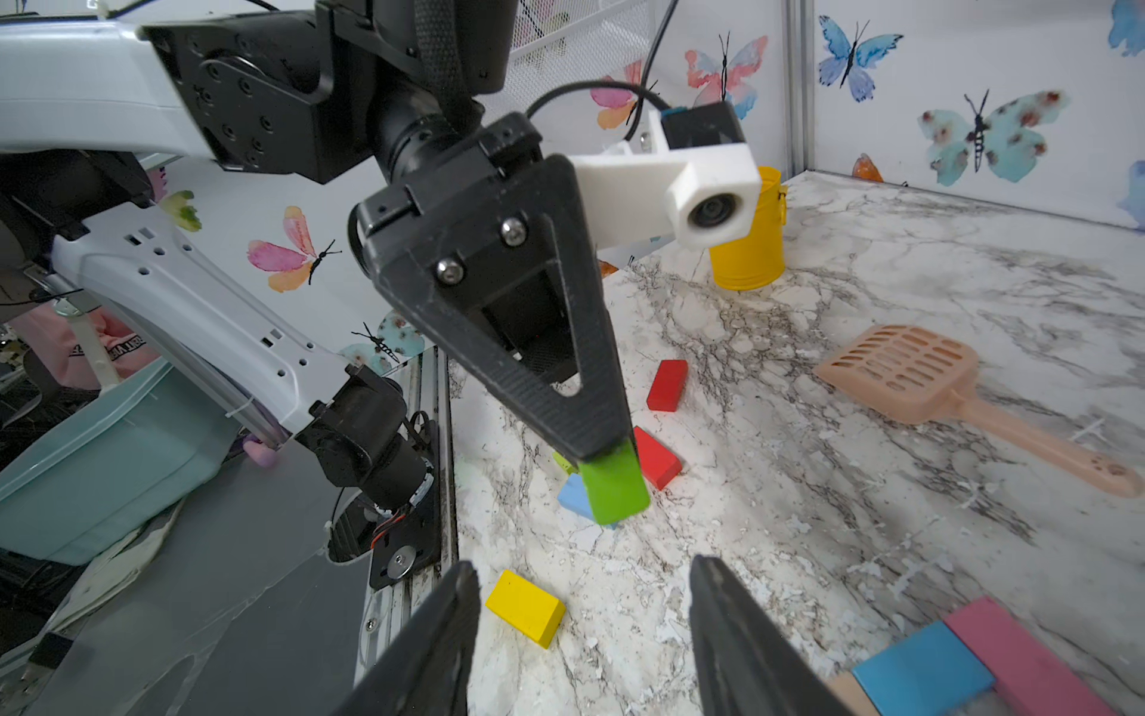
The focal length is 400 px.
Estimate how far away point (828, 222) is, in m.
0.57
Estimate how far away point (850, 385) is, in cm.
35.4
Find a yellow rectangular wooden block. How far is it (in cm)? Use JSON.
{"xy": [519, 600], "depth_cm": 31.7}
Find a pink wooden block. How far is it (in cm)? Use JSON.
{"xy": [1039, 687], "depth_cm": 19.7}
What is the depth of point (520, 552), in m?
0.36
